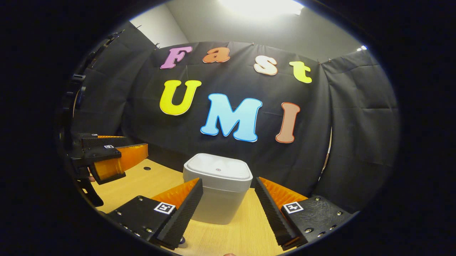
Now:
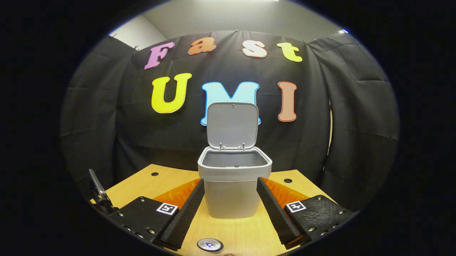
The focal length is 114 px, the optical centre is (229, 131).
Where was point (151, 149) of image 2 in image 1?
[150, 145]
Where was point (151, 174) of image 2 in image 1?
[144, 168]
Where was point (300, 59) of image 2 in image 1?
[310, 80]
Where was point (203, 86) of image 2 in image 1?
[210, 96]
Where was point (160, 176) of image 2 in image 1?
[151, 172]
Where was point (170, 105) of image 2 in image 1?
[176, 108]
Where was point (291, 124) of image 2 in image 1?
[288, 146]
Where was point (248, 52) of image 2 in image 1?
[258, 68]
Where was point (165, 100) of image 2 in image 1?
[173, 102]
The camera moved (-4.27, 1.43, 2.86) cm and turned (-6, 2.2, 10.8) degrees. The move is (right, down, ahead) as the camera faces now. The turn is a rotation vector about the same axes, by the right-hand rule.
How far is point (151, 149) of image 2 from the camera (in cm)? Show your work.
In image 1: (150, 145)
Lens distortion: too large to triangulate
Depth by eye ≈ 67.7 cm
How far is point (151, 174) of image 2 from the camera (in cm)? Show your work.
In image 1: (144, 168)
Lens distortion: too large to triangulate
Depth by eye ≈ 58.0 cm
